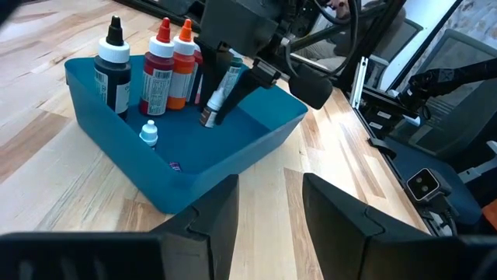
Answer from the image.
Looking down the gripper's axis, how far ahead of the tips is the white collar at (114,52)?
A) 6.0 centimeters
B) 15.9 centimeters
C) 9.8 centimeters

B) 15.9 centimeters

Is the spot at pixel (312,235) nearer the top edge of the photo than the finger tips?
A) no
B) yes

A) no

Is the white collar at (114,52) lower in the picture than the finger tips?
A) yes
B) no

B) no

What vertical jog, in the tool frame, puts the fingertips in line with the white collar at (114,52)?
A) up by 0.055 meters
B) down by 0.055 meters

A) up by 0.055 meters

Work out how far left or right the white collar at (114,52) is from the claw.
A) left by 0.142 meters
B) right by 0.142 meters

A) left by 0.142 meters

